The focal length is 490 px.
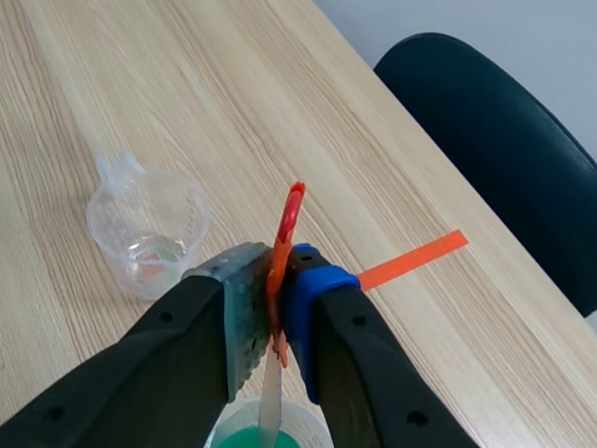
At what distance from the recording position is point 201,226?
40.9 centimetres

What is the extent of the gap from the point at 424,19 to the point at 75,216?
2.418 feet

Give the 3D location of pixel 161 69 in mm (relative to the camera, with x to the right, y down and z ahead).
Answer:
(-168, -189, 616)

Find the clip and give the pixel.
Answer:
(287, 235)

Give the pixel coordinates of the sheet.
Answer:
(272, 422)

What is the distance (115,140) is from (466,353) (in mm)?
429

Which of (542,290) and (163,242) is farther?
(542,290)

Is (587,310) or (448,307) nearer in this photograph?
(448,307)

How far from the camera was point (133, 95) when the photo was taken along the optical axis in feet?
1.916

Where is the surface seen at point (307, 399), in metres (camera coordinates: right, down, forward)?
(0.008, 0.151, 0.413)

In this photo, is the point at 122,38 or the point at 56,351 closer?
the point at 56,351

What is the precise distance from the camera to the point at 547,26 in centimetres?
91.0

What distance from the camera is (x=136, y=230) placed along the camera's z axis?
0.481 m

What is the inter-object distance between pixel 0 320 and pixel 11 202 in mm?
121

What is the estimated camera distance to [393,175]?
58.6 centimetres

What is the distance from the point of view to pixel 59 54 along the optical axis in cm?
59.8

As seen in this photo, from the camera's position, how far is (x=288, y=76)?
65.3 centimetres

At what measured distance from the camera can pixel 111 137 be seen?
1.777 feet

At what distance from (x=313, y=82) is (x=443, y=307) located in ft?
1.121
